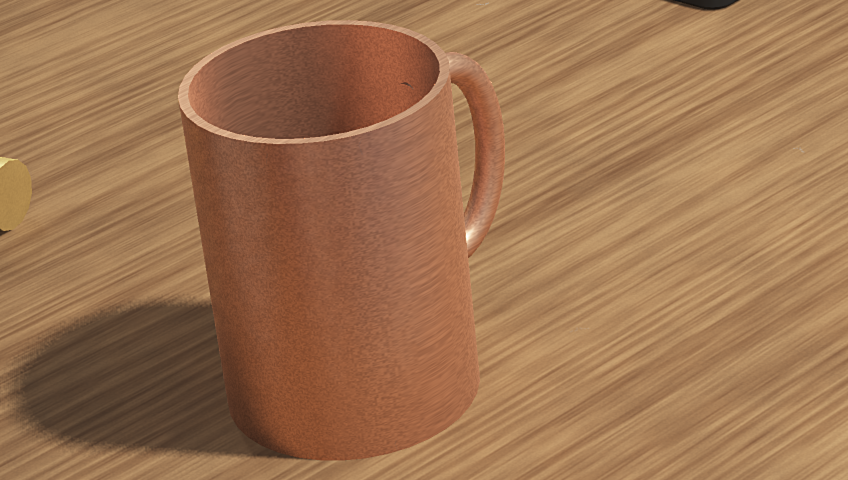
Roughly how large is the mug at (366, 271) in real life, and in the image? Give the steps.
Actual size: about 13.7 cm
Edges: (326, 21), (395, 450)
Size in the image = sqrt((395 - 326)^2 + (450 - 21)^2) = 435 px
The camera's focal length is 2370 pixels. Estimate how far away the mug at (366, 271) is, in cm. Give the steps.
Depth = focal length * actual size / size in the image = 2370 * 13.7 / 435 = 74.6 cm
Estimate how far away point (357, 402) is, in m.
0.727
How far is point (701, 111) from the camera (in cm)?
91.7
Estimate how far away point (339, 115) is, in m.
0.767
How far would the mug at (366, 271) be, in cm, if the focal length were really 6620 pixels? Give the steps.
Depth = focal length * actual size / size in the image = 6620 * 13.7 / 435 = 208.5 cm
